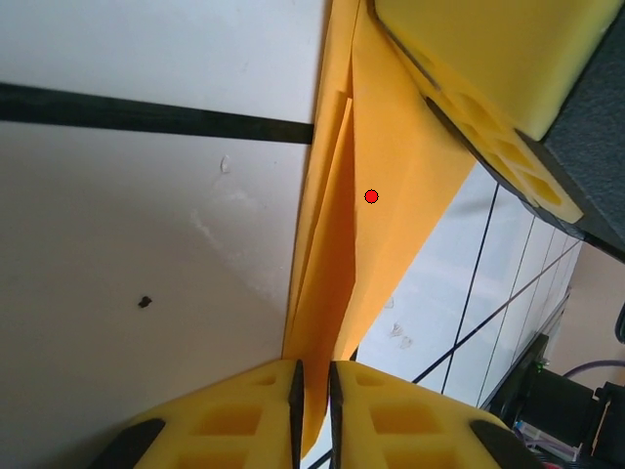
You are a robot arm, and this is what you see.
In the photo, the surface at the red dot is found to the right of the gripper.
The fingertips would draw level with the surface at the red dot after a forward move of two centimetres.
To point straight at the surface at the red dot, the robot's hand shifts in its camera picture up.
